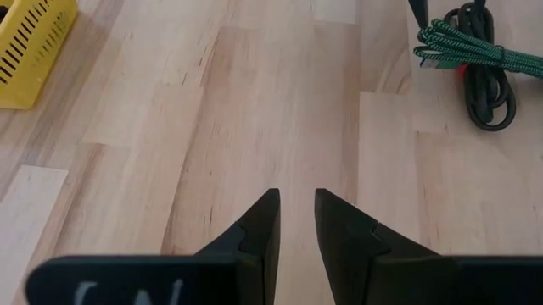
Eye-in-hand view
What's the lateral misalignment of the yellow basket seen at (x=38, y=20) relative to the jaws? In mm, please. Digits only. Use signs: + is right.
-213
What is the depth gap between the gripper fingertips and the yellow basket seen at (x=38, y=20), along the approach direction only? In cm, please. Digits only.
16.2
